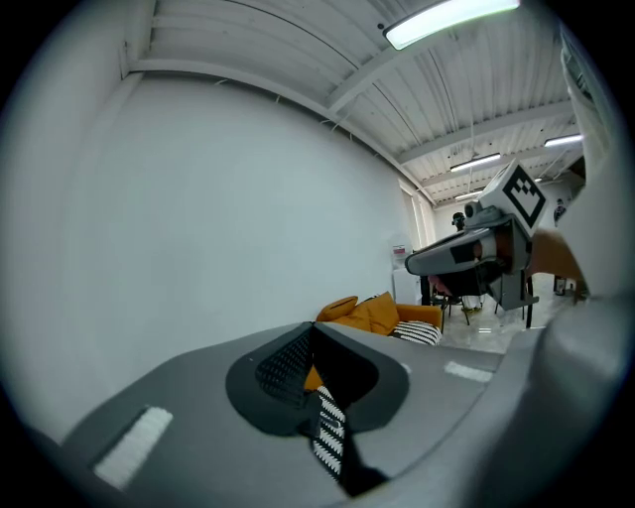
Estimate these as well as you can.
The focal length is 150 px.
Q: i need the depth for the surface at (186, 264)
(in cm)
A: 62.8
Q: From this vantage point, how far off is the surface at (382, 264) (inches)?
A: 71.9
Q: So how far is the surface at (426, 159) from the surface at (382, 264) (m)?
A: 2.945
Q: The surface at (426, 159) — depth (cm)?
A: 264.4
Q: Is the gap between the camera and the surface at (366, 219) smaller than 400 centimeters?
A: Yes.
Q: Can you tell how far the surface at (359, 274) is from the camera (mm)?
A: 1489
